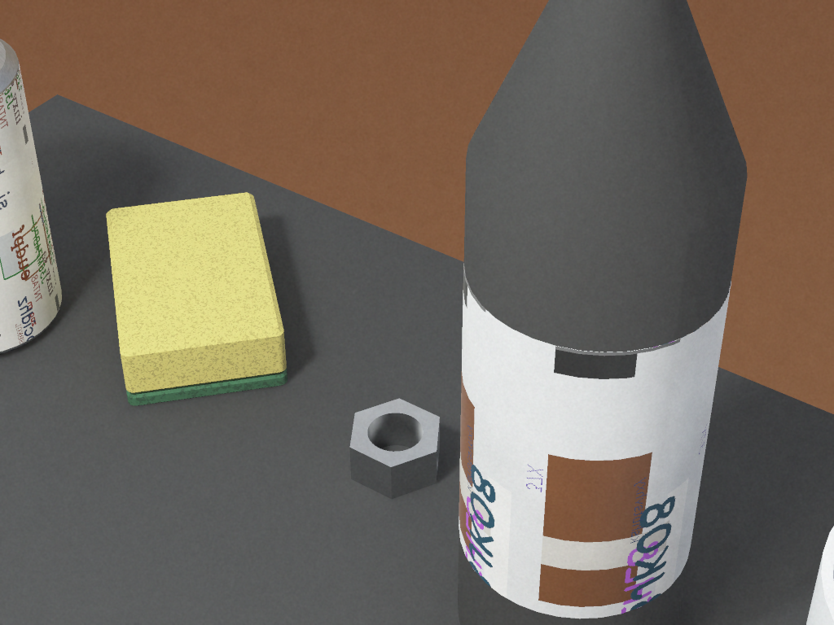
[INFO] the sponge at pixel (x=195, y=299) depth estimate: 25.2 in.
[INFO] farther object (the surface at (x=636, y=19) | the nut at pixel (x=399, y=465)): The nut at pixel (x=399, y=465).
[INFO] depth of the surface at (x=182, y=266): 25.9 in.
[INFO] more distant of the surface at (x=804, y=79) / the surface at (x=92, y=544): The surface at (x=804, y=79).
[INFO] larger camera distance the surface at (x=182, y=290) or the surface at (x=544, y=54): The surface at (x=182, y=290).
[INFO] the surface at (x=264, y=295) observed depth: 25.3 in.
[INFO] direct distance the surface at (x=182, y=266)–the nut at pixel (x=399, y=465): 5.4 in.
